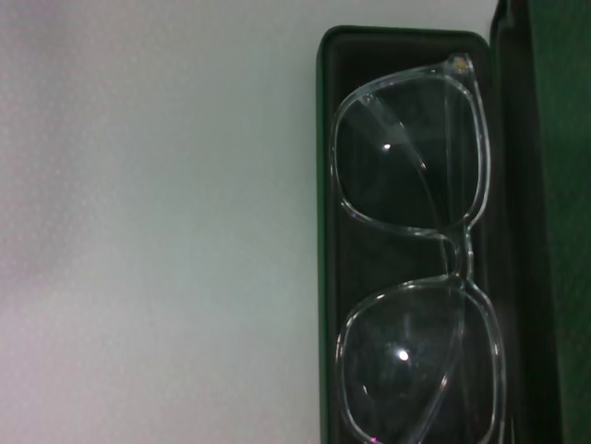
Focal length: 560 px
(1) I'm wondering how far pixel (292, 137) is from pixel (316, 205). I need it in inches.
Solution: A string stretched from pixel (316, 205) to pixel (292, 137) would measure 1.1 in.
(2) Find the distance between pixel (42, 144) and the camera. I need it in inches.
Solution: Along the camera's viewing axis, pixel (42, 144) is 8.2 in out.
(3) Estimate depth: pixel (363, 287). I need it in inches.
Solution: The depth at pixel (363, 287) is 7.9 in.
